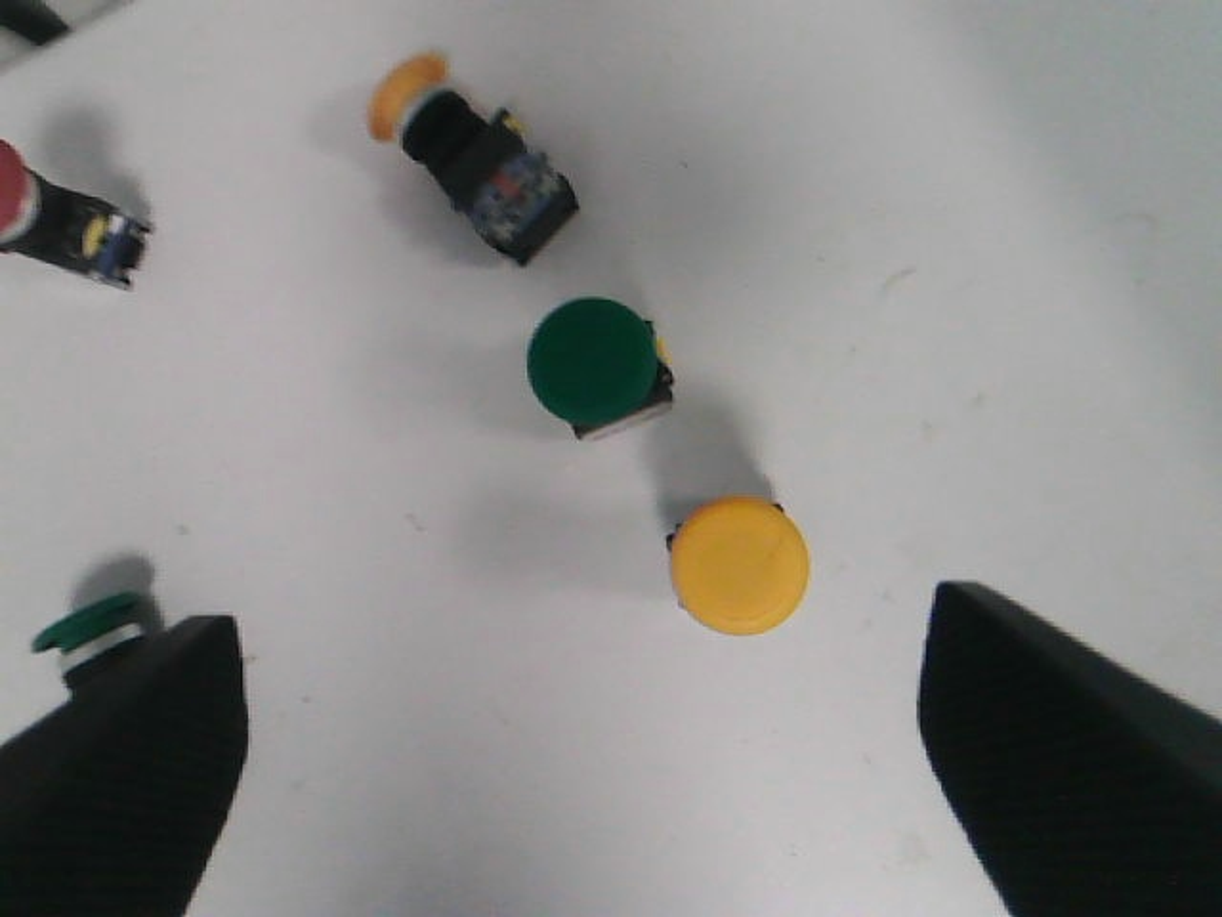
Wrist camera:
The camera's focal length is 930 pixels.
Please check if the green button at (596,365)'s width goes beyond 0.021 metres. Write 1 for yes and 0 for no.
1

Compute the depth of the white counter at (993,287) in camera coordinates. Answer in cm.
about 33.8 centimetres

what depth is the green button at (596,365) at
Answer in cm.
about 28.0 centimetres

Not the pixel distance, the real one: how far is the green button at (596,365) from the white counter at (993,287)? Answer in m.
about 0.157 metres

